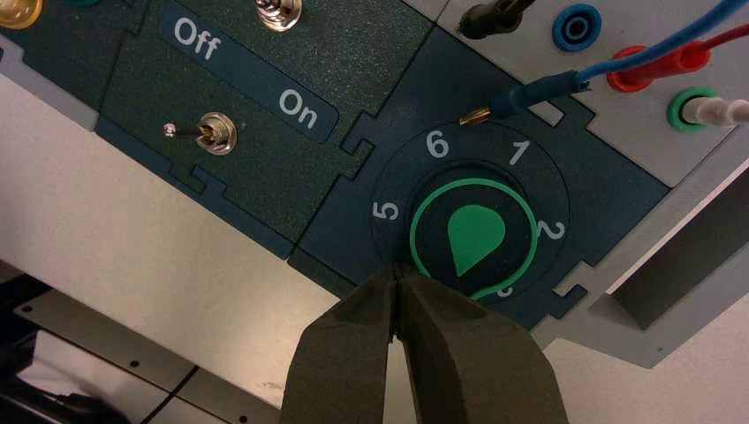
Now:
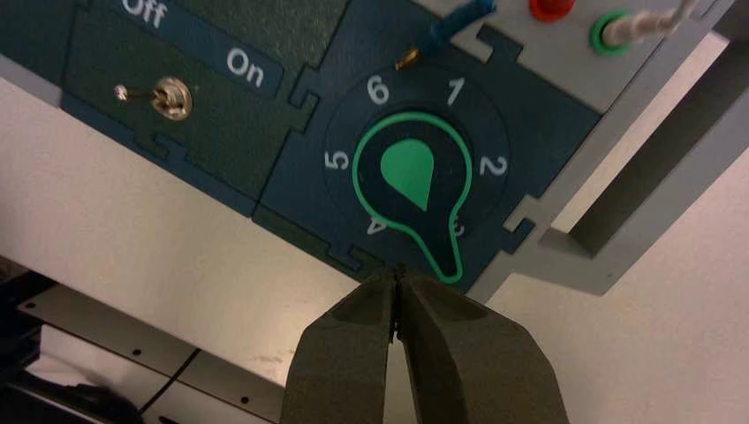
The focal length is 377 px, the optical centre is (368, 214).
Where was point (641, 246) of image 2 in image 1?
[699, 323]
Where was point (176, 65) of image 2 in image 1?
[224, 100]
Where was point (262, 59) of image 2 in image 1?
[317, 102]
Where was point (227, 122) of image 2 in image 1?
[272, 162]
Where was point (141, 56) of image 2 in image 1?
[188, 87]
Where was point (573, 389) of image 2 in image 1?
out of view
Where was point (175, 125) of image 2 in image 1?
[216, 160]
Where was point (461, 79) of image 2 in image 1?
[527, 142]
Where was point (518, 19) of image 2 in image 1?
[594, 86]
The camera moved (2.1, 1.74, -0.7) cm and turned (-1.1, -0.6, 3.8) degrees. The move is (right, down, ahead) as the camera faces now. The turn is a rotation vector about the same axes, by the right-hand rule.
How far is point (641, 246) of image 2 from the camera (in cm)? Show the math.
In image 1: (699, 323)
Lens distortion: small
Corrected for the turn = (699, 323) rotated by (1.1, 0.6, -3.8) degrees = (711, 294)
Shift in x = 711 - 641 = 70 px
Pixels from centre = 711 - 368 = 343 px
Depth = (focal length * move right - pixels from centre * move ahead) / shift = (377 * 2.1 - 343 * (-0.7)) / 70 = (791.7 - (-240.1)) / 70 = 1031.8 / 70 = 14.7 cm
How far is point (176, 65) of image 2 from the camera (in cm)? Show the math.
In image 1: (224, 100)
Lens distortion: small
Corrected for the turn = (224, 100) rotated by (1.1, 0.6, -3.8) degrees = (220, 102)
Shift in x = 220 - 176 = 44 px
Pixels from centre = 220 - 368 = -148 px
Depth = (focal length * move right - pixels from centre * move ahead) / shift = (377 * 2.1 - (-148) * (-0.7)) / 44 = (791.7 - 103.6) / 44 = 688.1 / 44 = 15.6 cm
